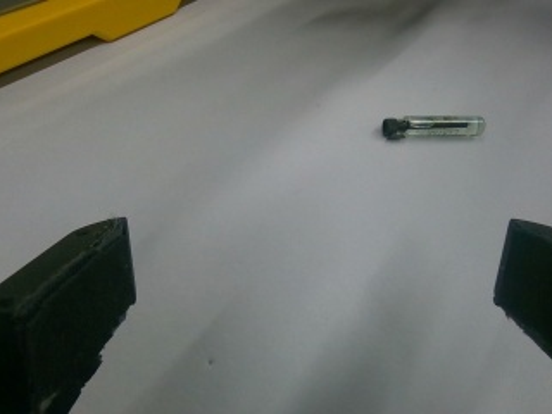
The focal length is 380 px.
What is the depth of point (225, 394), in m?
0.115
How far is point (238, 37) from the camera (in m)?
0.229
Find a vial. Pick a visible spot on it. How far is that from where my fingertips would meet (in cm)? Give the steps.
Where the fingertips would meet: at (313, 231), depth ≈ 11.4 cm
Vial: at (433, 128), depth ≈ 18.4 cm
Ahead = object depth − fingertip depth = 18.4 − 11.4 = 7.0 cm
Right of the fingertips ≈ 6.6 cm
Down from the fingertips ≈ -4.6 cm
Straight-line distance = √(ahead² + right² + down²) = √(7.0² + 6.6² + (-4.6)²) = 10.7 cm
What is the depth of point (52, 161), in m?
0.161
